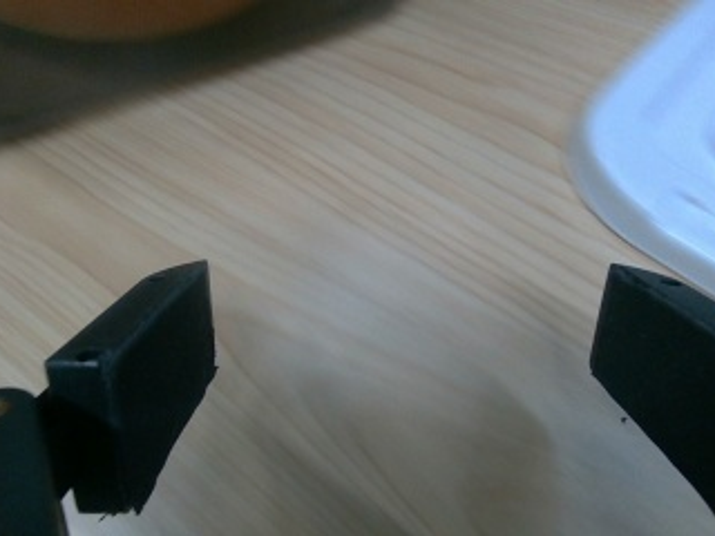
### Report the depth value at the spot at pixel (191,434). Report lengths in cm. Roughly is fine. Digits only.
11

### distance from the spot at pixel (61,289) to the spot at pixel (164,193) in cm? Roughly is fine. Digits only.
4

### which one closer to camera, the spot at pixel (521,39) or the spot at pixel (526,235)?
spot at pixel (526,235)

